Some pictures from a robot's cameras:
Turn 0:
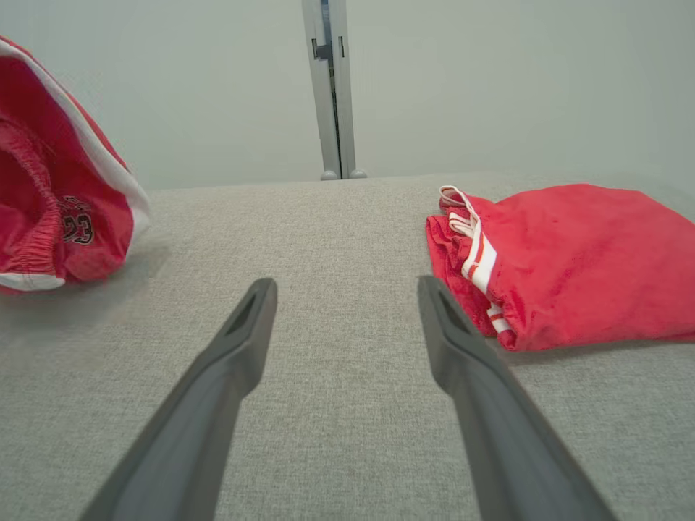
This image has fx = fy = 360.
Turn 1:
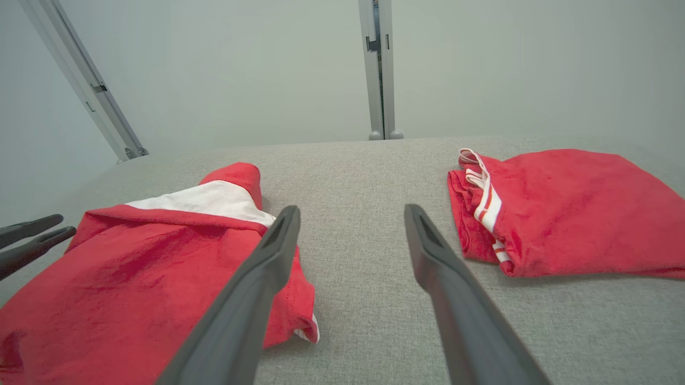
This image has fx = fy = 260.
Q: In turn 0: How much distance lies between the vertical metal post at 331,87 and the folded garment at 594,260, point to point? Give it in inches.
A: 25.1 inches
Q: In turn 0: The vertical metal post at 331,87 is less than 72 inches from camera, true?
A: yes
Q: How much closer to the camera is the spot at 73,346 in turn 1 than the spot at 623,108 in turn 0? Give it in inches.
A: 20.2 inches
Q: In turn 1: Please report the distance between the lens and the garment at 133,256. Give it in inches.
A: 9.2 inches
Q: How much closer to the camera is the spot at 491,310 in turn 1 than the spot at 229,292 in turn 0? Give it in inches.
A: 8.6 inches
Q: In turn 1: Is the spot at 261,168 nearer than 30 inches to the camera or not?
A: yes
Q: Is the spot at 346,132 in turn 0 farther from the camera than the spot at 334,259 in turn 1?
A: yes
